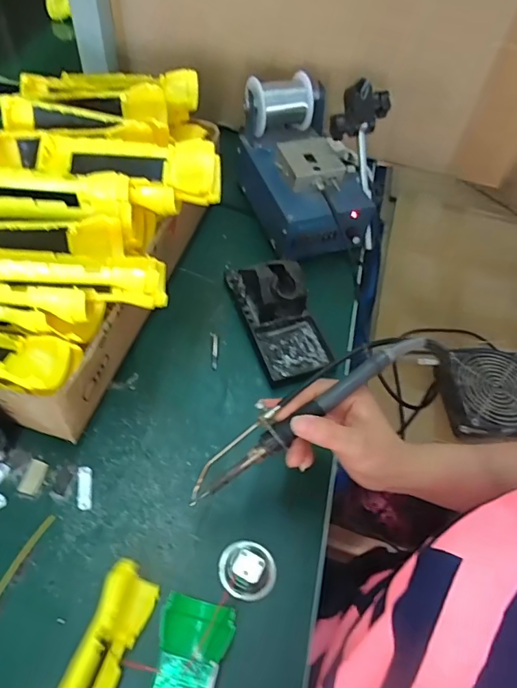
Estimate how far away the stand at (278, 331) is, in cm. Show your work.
Edges: (258, 263), (300, 378)
True span across the line of sight ~ 13.0 cm
Span in the image = sqrt((300 - 258)**2 + (378 - 263)**2) = 122 px
Focal length ~ 480 px
Distance = focal length * true span / span in the image = 480 * 13.0 / 122 = 51.1 cm
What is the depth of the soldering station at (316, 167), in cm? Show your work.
Edges: (299, 71), (299, 261)
True span across the line of sight ~ 23.8 cm
Span in the image = 261 - 71 = 190 px
Distance = focal length * true span / span in the image = 480 * 23.8 / 190 = 60.1 cm
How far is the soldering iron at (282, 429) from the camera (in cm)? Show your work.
Edges: (189, 503), (425, 339)
True span across the line of sight ~ 22.3 cm
Span in the image = sqrt((425 - 189)**2 + (503 - 339)**2) = 287 px
Distance = focal length * true span / span in the image = 480 * 22.3 / 287 = 37.3 cm
